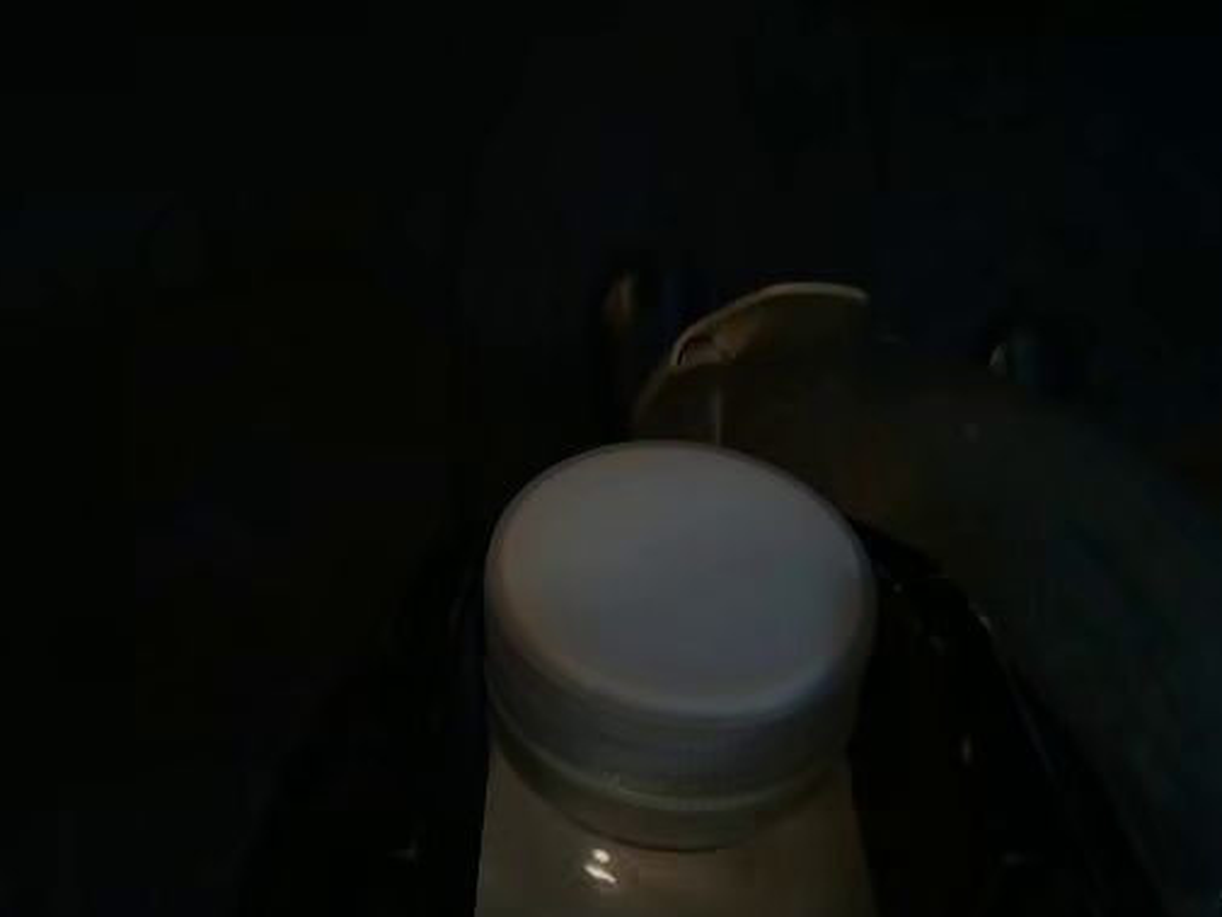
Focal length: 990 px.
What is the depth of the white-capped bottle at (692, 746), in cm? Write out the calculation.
Real size ~ 3.0 cm
Edge pixels: (494, 740), (842, 751)
Size in the image = sqrt((842 - 494)**2 + (751 - 740)**2) = 348 px
Distance from the camera = focal length * real size / size in the image = 990 * 3.0 / 348 = 8.5 cm
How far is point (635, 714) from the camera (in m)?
0.08
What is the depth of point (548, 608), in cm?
8.3
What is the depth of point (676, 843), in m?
0.09
